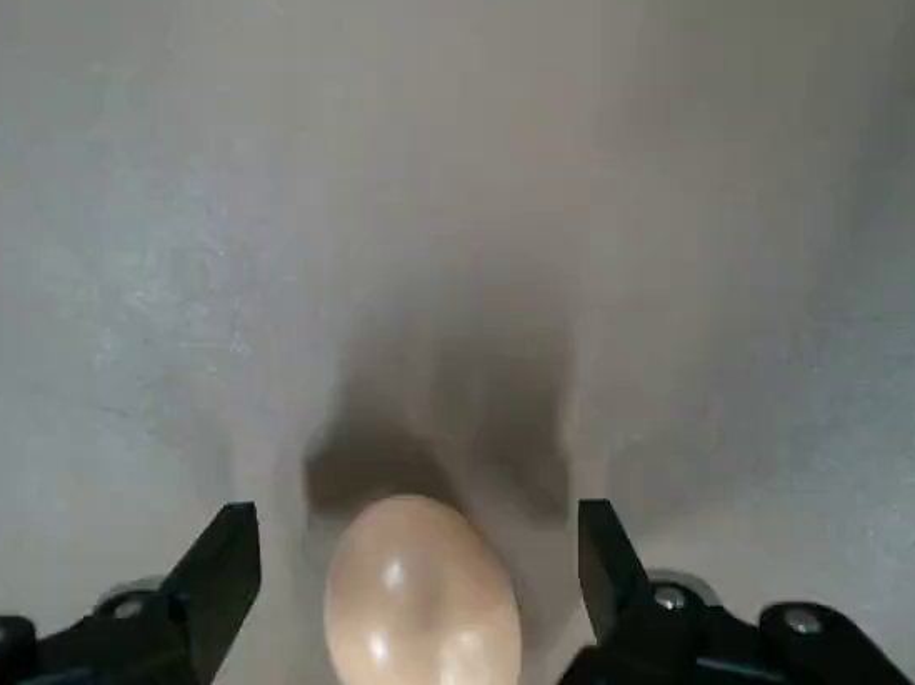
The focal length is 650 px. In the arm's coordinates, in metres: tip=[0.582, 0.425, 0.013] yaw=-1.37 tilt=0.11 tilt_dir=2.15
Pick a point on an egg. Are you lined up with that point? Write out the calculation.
Egg: pixel (420, 610)
Spot straight below the gripper: (423, 513)
Gap right in the picture ≈ 0.004 m
Gap up in the picture ≈ -0.007 m
Picture right, in the arm's axes = (cos(yaw), sin(yaw)) = (cos(-1.37), sin(-1.37)) = (0.199, -0.980)
Picture up, in the arm's axes = (-sin(yaw), cos(yaw)) = (0.980, 0.199)
Move = gap right × picture right + gap up × picture up = 0.004 × (0.199, -0.980) + (-0.007) × (0.980, 0.199) = (-0.006, -0.005) m
New position = tip + move = (0.582, 0.425) + (-0.006, -0.005) = (0.576, 0.420) m
Distance to move = √((-0.006)² + (-0.005)²) = 0.008 m
Lined up (within 0.02 m)? 0.008 < 0.02, so yes
